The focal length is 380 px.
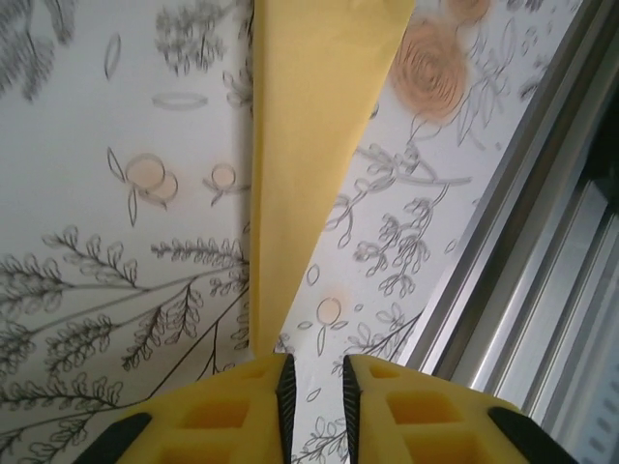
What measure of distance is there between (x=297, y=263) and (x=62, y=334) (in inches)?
2.52

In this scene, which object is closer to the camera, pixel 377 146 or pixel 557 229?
pixel 377 146

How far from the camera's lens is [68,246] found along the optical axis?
0.298ft

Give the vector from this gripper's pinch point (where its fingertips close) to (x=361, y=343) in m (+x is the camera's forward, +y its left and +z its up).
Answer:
(0.038, -0.015, -0.004)

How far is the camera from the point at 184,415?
2.49 inches

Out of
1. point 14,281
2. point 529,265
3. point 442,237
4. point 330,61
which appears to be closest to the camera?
point 14,281

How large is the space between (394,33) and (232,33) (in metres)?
0.057

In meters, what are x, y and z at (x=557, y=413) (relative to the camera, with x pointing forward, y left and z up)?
(0.186, -0.122, -0.090)

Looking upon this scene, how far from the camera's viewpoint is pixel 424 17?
5.46 inches

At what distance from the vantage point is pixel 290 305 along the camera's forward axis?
116mm

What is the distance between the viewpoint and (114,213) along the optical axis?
0.313ft

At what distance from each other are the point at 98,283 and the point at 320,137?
0.246 feet

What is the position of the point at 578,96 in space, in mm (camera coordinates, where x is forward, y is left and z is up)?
(186, -133, 68)

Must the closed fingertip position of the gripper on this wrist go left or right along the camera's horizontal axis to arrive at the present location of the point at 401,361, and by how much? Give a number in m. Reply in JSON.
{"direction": "right", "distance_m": 0.031}

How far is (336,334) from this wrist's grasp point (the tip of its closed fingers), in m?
0.033

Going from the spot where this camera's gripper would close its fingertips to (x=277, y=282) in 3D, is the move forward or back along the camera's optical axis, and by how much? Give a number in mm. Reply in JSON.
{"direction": "forward", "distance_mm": 20}

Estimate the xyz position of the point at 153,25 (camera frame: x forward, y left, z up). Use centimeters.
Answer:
(9.8, 4.2, 5.4)

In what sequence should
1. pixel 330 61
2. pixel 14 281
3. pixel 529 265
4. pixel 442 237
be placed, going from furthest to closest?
pixel 529 265 → pixel 442 237 → pixel 330 61 → pixel 14 281

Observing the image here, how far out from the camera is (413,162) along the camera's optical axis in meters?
0.139

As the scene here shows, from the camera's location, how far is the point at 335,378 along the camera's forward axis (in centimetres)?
12.7

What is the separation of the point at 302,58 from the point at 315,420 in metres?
0.116

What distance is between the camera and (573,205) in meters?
0.188

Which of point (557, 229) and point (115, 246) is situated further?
point (557, 229)

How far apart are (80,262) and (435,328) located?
123 mm

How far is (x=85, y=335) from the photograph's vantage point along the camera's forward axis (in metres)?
0.093

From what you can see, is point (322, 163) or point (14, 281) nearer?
point (14, 281)

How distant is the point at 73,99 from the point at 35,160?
17 millimetres
